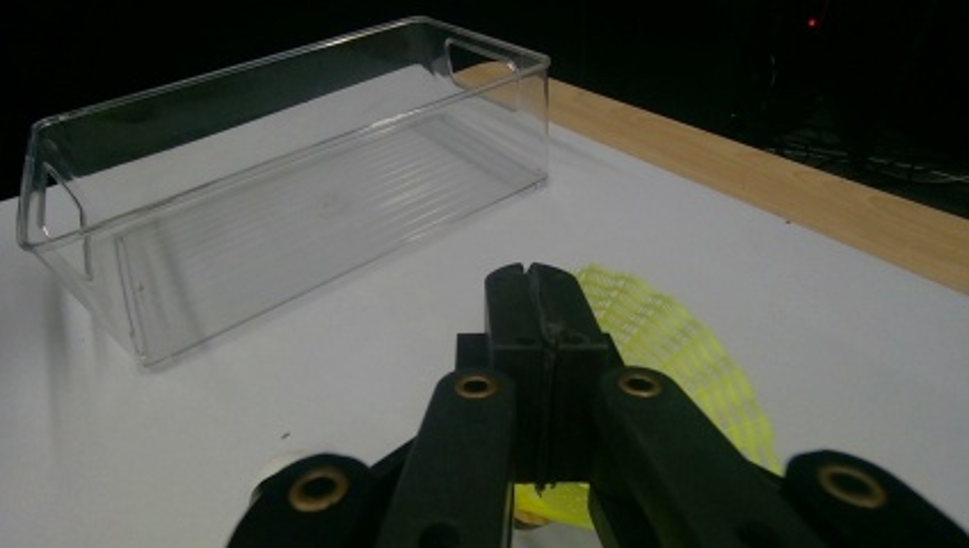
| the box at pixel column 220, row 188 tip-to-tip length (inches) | 10 |
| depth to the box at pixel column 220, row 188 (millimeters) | 206 |
